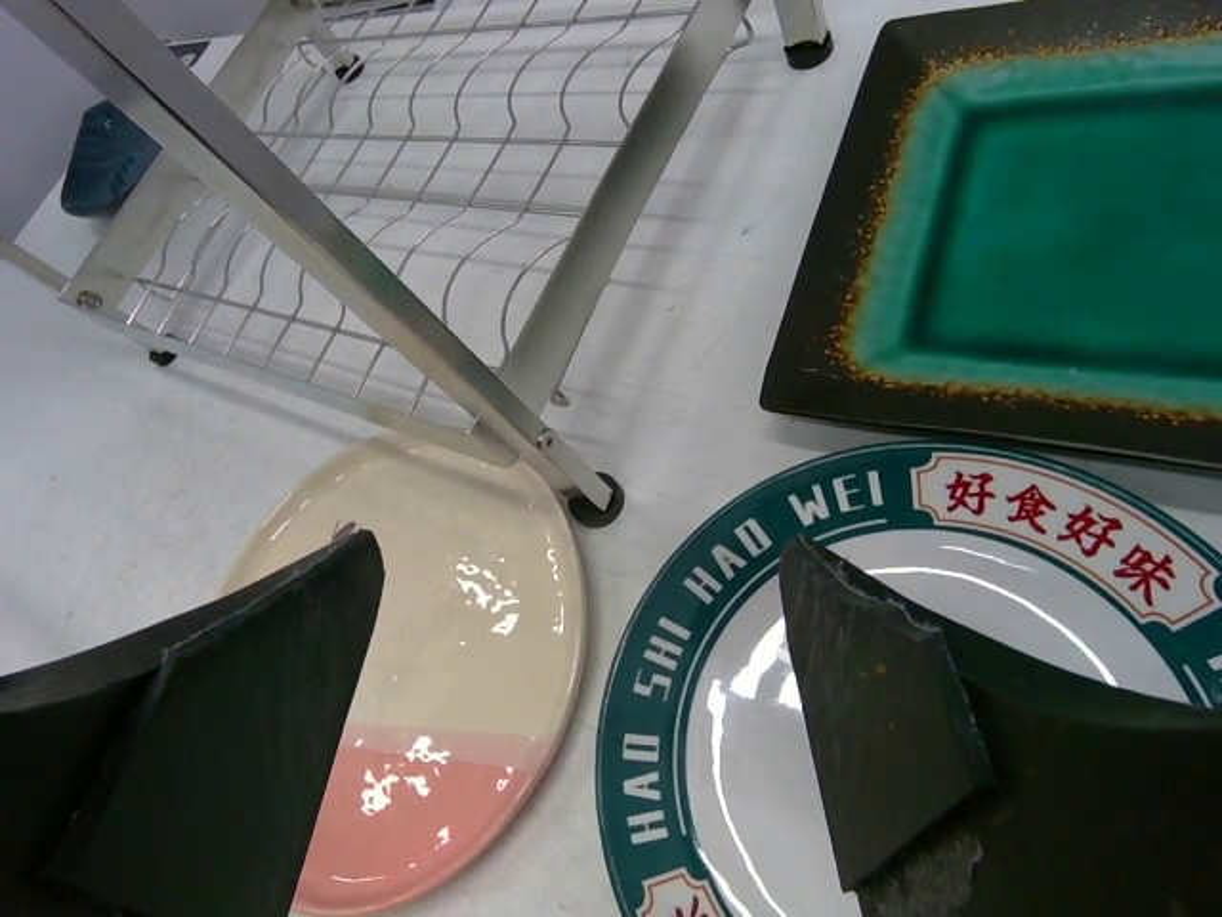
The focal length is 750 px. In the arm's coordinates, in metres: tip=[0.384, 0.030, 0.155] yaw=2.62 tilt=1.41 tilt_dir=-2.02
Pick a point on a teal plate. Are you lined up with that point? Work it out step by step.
Teal plate: pixel (1007, 276)
Spot straight below the gripper: (749, 693)
Error right in the picture: about 0.112 m
Error up in the picture: about 0.140 m
Picture right, in the arm's axes = (cos(yaw), sin(yaw)) = (cos(2.62), sin(2.62)) = (-0.867, 0.498)
Picture up, in the arm's axes = (-sin(yaw), cos(yaw)) = (-0.498, -0.867)
Move = error right * picture right + error up * picture up = 0.112 * (-0.867, 0.498) + 0.140 * (-0.498, -0.867) = (-0.167, -0.066) m
Target = tip + move = (0.384, 0.030) + (-0.167, -0.066) = (0.217, -0.036) m
Distance to move = sqrt((-0.167)^2 + (-0.066)^2) = 0.180 m
Lined up (within 0.02 m)? 0.180 >= 0.02, so no
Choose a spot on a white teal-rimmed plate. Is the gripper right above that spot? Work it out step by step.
White teal-rimmed plate: pixel (1028, 549)
Spot straight below the gripper: (749, 693)
Error right in the picture: about 0.095 m
Error up in the picture: about 0.035 m
Picture right, in the arm's axes = (cos(yaw), sin(yaw)) = (cos(2.62), sin(2.62)) = (-0.867, 0.498)
Picture up, in the arm's axes = (-sin(yaw), cos(yaw)) = (-0.498, -0.867)
Move = error right * picture right + error up * picture up = 0.095 * (-0.867, 0.498) + 0.035 * (-0.498, -0.867) = (-0.100, 0.017) m
Target = tip + move = (0.384, 0.030) + (-0.100, 0.017) = (0.284, 0.047) m
Distance to move = sqrt((-0.100)^2 + 0.017^2) = 0.101 m
Lined up (within 0.02 m)? 0.101 >= 0.02, so no
